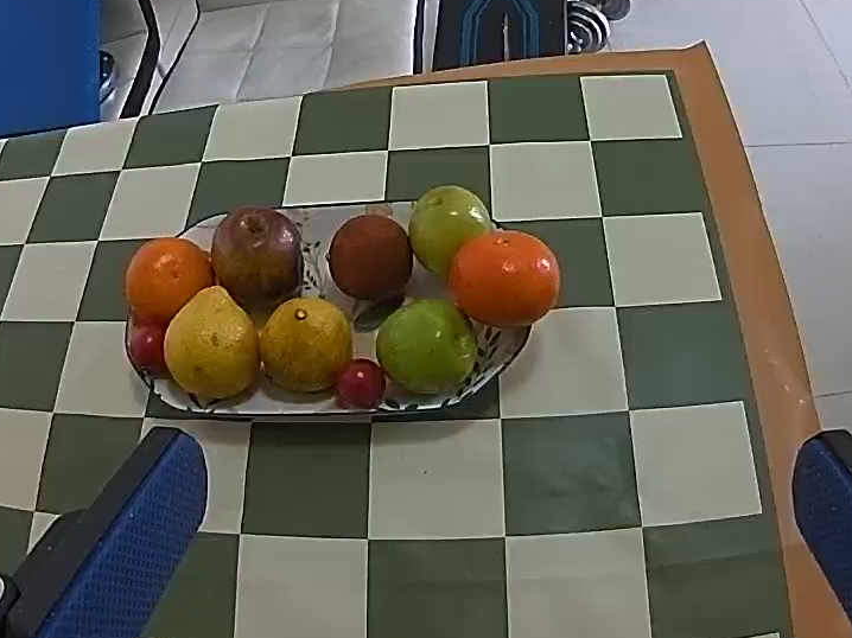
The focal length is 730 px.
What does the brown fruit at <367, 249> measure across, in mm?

53 mm

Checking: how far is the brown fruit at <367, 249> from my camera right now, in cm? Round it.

About 45 cm.

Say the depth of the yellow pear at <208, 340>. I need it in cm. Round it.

Its depth is about 40 cm.

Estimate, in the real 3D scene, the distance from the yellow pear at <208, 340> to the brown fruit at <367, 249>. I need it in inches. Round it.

Close to 5 in.

